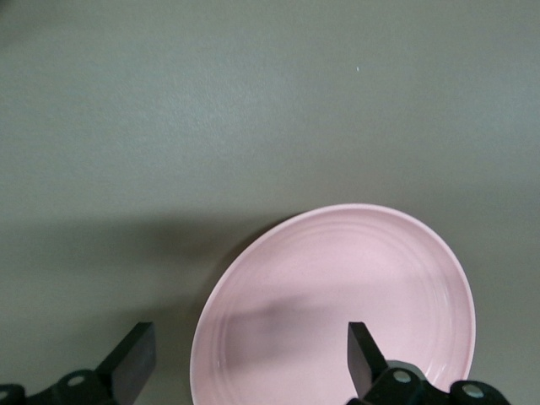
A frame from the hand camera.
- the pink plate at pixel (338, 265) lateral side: Right.
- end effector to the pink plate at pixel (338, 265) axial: 0.064 metres.
